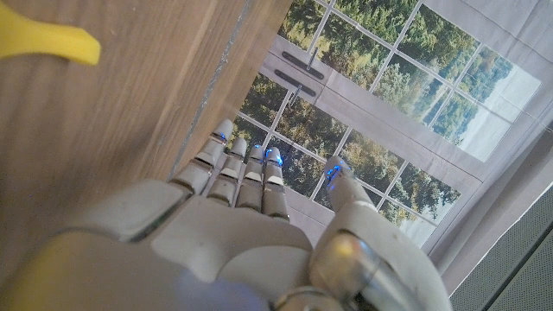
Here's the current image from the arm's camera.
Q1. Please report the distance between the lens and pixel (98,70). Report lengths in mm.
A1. approximately 118 mm

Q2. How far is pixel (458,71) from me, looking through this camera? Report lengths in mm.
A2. approximately 523 mm

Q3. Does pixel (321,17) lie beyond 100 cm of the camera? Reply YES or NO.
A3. NO

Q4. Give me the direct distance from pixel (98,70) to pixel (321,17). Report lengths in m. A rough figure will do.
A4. approximately 0.53 m

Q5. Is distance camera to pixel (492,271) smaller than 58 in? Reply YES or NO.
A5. YES

